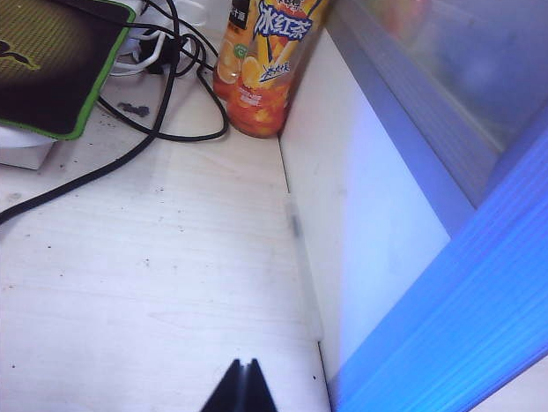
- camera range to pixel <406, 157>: 218 mm
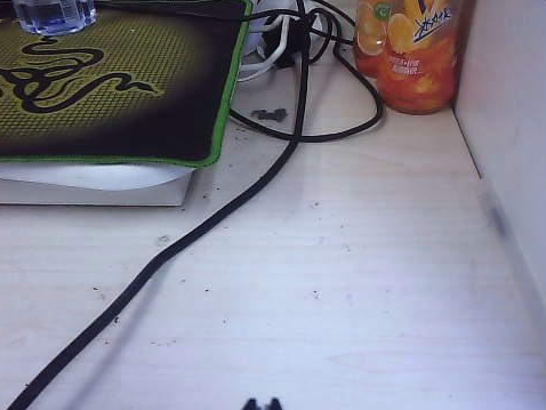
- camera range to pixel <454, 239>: 310 mm
